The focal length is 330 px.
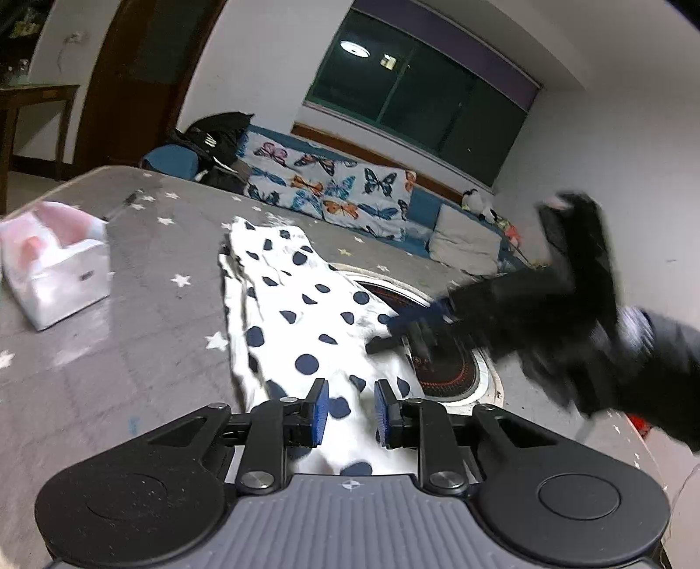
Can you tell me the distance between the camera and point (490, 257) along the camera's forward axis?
7.636 ft

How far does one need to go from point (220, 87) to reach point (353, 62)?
4.066ft

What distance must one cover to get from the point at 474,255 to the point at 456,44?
2.052m

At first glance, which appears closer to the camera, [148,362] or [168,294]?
[148,362]

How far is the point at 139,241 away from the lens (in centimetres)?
34.4

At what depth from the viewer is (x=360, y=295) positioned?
1.382 ft

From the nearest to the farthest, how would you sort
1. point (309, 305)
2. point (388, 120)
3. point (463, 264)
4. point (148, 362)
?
1. point (148, 362)
2. point (309, 305)
3. point (463, 264)
4. point (388, 120)

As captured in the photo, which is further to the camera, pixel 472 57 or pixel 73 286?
pixel 472 57

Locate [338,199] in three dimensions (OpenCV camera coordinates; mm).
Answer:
(-87, -667, 1932)

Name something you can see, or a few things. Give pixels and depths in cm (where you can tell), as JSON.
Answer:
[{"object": "grey star-patterned table", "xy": [109, 350], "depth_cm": 20.6}, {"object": "butterfly-print bench", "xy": [332, 187], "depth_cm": 191.3}, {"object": "round inset burner", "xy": [442, 363]}]

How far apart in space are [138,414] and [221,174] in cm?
150.6

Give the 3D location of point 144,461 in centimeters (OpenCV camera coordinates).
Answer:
(-4.7, 3.5, 5.7)

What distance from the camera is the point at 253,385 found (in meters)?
0.238

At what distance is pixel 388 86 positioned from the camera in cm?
240.4

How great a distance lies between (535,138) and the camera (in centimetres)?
252.8

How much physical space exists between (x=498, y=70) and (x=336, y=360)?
3455 mm

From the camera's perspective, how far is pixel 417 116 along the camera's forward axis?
2.605 metres

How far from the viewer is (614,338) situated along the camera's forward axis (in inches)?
7.17
